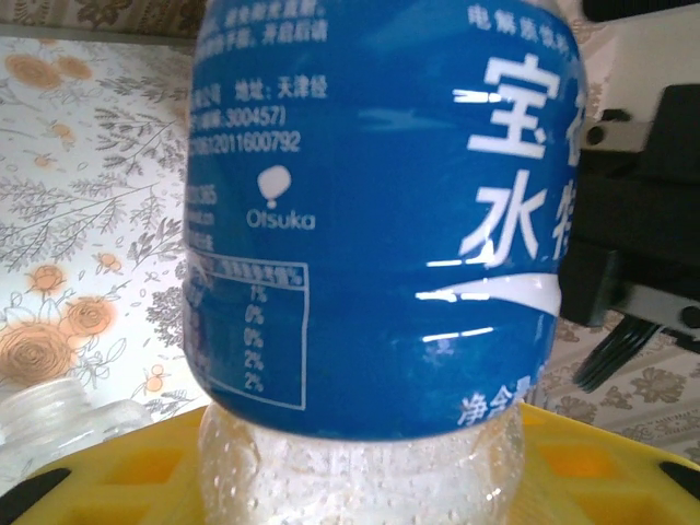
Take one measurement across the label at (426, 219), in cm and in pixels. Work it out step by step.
Actual span ≈ 6.0 cm
Edge pixels: (186, 219), (570, 219)
Apparent span = 570 - 186 = 384 px
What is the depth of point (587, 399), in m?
0.693
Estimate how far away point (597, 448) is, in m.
0.071
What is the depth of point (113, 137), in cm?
40.2
